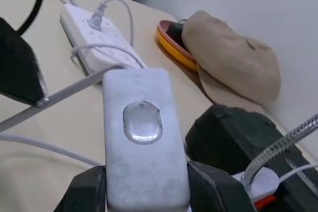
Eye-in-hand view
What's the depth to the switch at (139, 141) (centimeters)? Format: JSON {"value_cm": 10.0}
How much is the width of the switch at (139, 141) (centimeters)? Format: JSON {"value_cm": 1.2}
